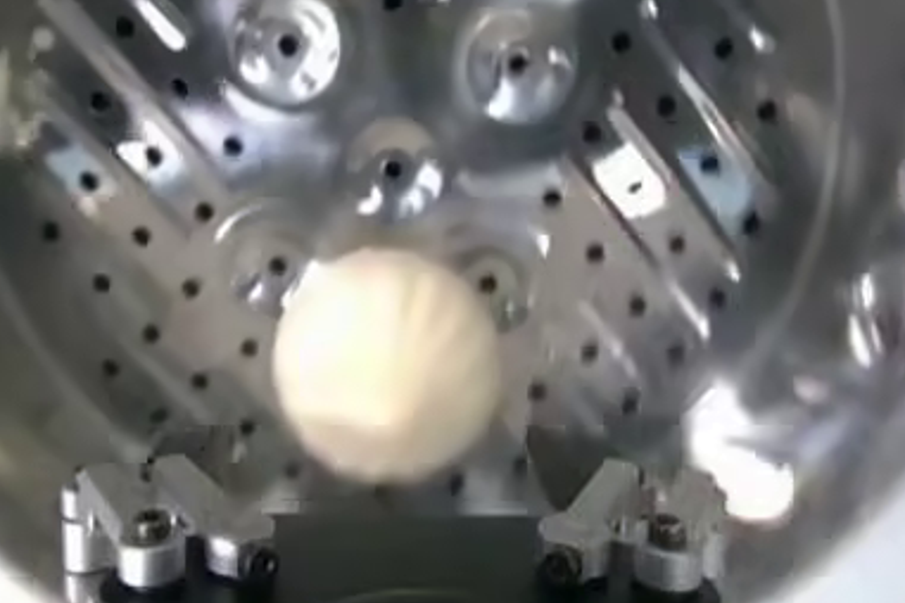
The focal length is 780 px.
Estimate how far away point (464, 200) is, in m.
0.259
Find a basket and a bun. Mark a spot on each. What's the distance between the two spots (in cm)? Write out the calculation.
Basket: pixel (766, 103), depth: about 24.6 cm
Bun: pixel (385, 364), depth: about 23.1 cm
Difference in the image plane: about 14.6 cm
Depth difference = 24.6 - 23.1 = 1.5 cm
Distance = sqrt(difference in the image plane^2 + depth difference^2) = sqrt(14.6^2 + 1.5^2) = 14.7 cm
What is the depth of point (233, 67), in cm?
24.9
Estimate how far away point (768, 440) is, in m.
0.241
